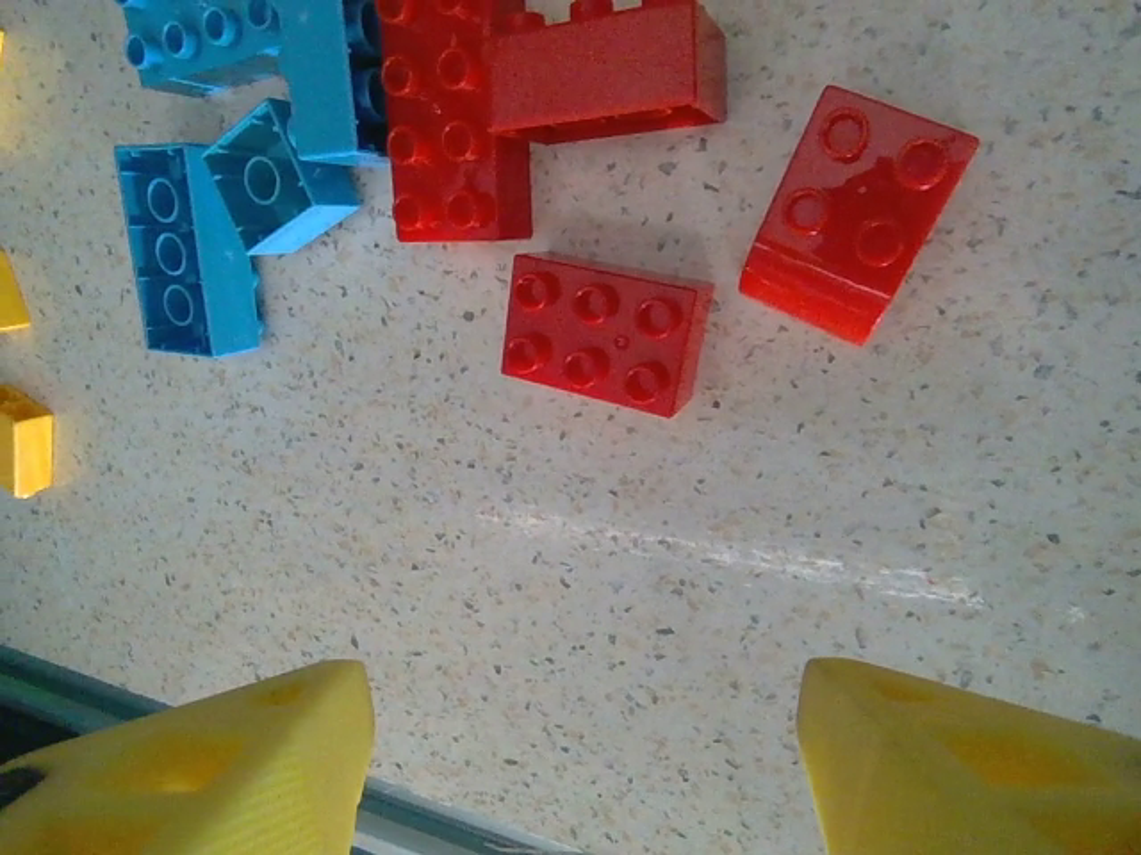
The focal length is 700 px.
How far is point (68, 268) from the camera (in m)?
0.271
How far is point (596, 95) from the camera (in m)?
0.144
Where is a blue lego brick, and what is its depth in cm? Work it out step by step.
Location: (197, 276)
Opposite edges: (173, 144), (209, 355)
Size in pixels = sqrt((209 - 173)**2 + (355 - 144)**2) = 214 px
True size ~ 6.4 cm
Depth = focal length * true size / size in pixels = 700 * 6.4 / 214 = 20.9 cm
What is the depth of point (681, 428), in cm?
19.0
